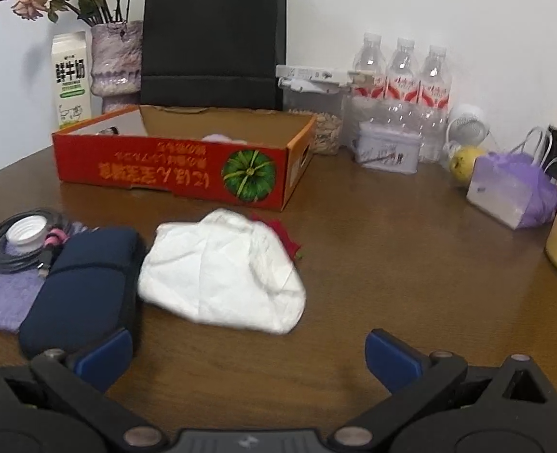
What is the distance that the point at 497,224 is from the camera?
16.18 inches

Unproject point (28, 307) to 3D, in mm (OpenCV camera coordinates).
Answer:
(-180, 57, 208)

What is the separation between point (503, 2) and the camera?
494 mm

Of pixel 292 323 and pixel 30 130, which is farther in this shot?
pixel 30 130

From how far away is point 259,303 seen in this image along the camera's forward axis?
0.739 feet

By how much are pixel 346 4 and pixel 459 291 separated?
1.825 feet

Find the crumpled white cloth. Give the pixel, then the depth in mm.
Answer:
(225,270), 235 mm

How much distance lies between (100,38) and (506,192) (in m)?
0.72

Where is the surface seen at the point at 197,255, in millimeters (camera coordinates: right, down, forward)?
(-55, 20, 241)

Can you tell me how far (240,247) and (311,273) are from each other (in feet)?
0.23

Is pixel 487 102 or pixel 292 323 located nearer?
pixel 292 323

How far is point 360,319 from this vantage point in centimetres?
24.0

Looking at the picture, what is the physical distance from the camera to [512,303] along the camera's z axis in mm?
262

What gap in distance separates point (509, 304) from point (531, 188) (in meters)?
0.22

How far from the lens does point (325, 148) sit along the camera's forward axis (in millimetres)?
598

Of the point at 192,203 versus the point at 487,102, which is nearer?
the point at 192,203

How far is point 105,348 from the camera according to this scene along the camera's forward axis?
0.328 ft

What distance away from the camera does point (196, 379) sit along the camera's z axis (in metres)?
0.18
